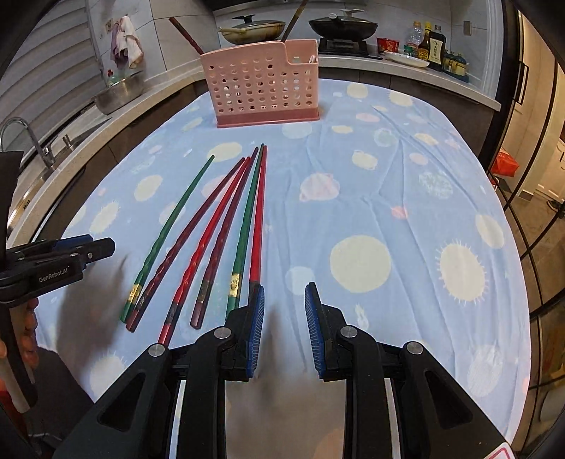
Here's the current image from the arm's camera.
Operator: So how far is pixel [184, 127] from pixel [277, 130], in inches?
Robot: The distance of pixel [184, 127] from pixel [277, 130] is about 8.5 inches.
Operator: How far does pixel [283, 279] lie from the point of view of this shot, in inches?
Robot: Pixel [283, 279] is at a depth of 6.6 inches.
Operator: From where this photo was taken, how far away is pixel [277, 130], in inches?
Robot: Measured from the camera, pixel [277, 130] is 12.3 inches away.
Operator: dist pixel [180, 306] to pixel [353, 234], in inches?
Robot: The direct distance between pixel [180, 306] and pixel [353, 234] works out to 6.3 inches.
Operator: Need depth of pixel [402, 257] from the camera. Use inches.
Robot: From the viewpoint of this photo, pixel [402, 257] is 6.6 inches away.
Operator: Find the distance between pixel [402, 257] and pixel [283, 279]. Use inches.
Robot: The Euclidean distance from pixel [402, 257] to pixel [283, 279] measures 4.0 inches.
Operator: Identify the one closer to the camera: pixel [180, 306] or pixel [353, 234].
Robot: Of pixel [180, 306] and pixel [353, 234], the camera is closer to pixel [180, 306].
